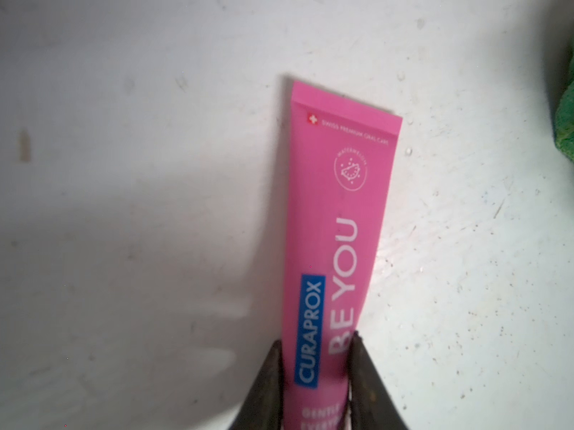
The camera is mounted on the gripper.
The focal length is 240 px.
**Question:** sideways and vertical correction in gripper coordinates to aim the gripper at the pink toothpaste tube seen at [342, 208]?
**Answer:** To center the pink toothpaste tube seen at [342, 208] on the tool axis, the gripper moves 1.0 centimeters right and 5.1 centimeters up.

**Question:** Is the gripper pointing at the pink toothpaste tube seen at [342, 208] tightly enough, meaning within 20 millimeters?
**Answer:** No.

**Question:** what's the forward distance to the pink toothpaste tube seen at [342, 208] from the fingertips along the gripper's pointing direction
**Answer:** Along the gripper's pointing direction, the pink toothpaste tube seen at [342, 208] lies ahead of the fingertips by 1.4 centimeters.

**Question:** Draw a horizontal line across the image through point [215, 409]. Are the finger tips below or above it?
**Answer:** In the image, the finger tips are above point [215, 409].

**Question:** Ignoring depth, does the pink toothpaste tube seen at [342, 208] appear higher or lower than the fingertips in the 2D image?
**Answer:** In the 2D image, the pink toothpaste tube seen at [342, 208] appears higher than the fingertips.

